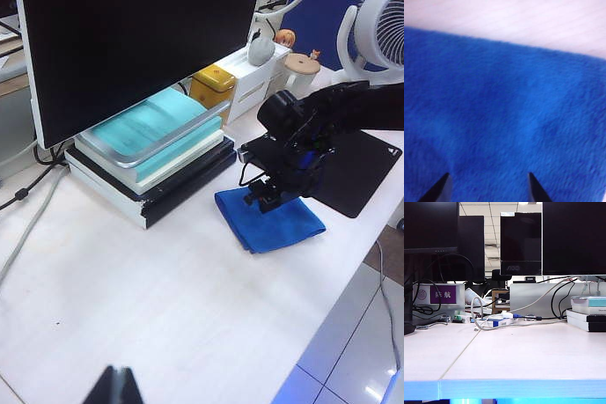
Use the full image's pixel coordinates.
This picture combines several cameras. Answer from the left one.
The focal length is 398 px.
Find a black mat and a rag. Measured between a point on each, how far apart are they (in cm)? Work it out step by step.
Black mat: at (361, 171), depth ≈ 89.8 cm
Rag: at (271, 220), depth ≈ 76.0 cm
Difference across the image ≈ 26.1 cm
Depth difference = 89.8 - 76.0 = 13.8 cm
Total distance = √(difference across the image² + depth difference²) = √(26.1² + 13.8²) = 29.5 cm
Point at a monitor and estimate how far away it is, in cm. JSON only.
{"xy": [131, 63], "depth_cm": 61.1}
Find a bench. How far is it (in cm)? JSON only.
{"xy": [159, 299], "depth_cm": 62.9}
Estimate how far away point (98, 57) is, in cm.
54.8
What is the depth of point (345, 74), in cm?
111.4
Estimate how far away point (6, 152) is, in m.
0.744
